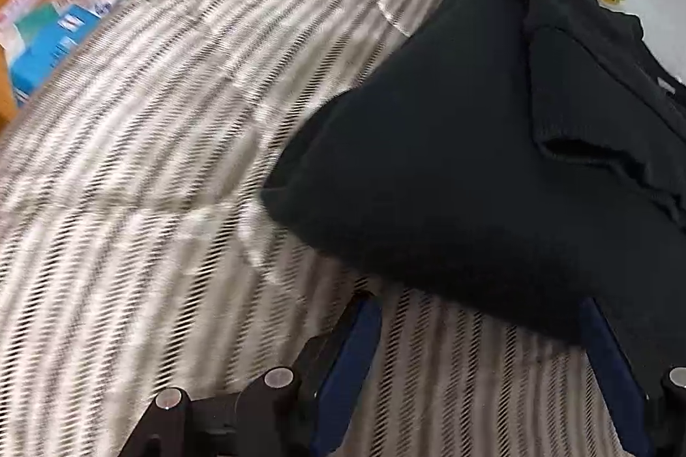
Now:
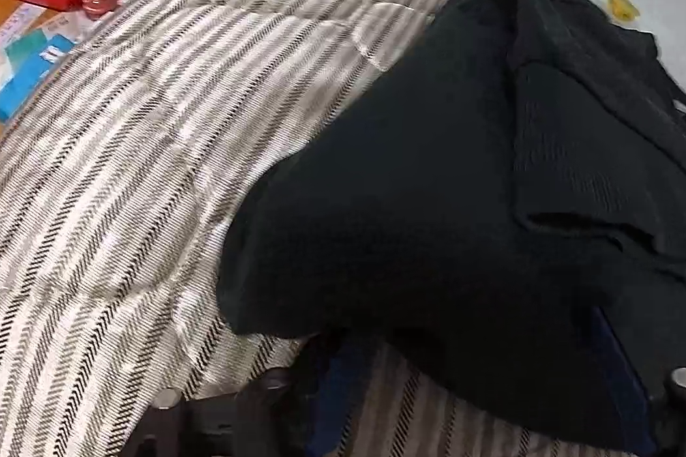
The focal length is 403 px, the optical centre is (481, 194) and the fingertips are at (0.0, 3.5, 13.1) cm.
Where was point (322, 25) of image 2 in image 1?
out of view
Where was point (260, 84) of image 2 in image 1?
[306, 38]
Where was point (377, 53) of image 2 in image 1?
[400, 20]
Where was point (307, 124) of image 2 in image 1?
[349, 73]
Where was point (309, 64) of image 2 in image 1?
[346, 25]
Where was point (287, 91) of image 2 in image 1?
[329, 45]
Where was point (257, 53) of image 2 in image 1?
[299, 13]
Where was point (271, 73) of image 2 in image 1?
[314, 30]
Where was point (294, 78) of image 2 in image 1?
[335, 35]
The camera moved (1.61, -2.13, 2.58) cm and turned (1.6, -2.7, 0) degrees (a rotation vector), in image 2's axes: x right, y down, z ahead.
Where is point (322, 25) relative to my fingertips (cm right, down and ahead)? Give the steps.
In image 1: out of view, so can't triangulate
Depth ≈ 17.1 cm
Right of the camera ≈ -7.6 cm
Down from the camera ≈ -8.1 cm
From the fingertips = (right, down, depth) − fingertips = (-7.6, -8.1, 17.1) − (0.0, 3.5, 13.1) = (-7.6, -11.6, 4.0) cm
Between the fingers? no
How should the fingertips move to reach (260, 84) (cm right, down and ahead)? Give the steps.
In image 1: (306, 38)
Lens distortion: too large to triangulate
Depth ≈ 13.6 cm
Right of the camera ≈ -8.6 cm
Down from the camera ≈ -4.3 cm
From the fingertips = (right, down, depth) − fingertips = (-8.6, -4.3, 13.6) − (0.0, 3.5, 13.1) = (-8.6, -7.8, 0.5) cm
Between the fingers? no
